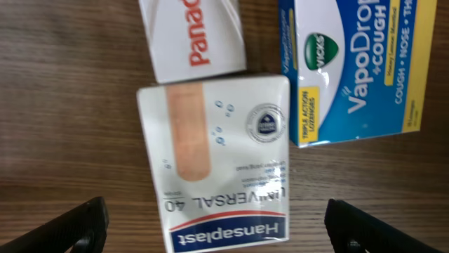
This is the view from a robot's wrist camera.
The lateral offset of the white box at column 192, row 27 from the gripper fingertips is 1.7 centimetres left.
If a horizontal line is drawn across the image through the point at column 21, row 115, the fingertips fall below it.
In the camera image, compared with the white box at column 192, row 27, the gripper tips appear lower.
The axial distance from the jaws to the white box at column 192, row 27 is 6.3 centimetres.
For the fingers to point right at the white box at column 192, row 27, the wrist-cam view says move up.
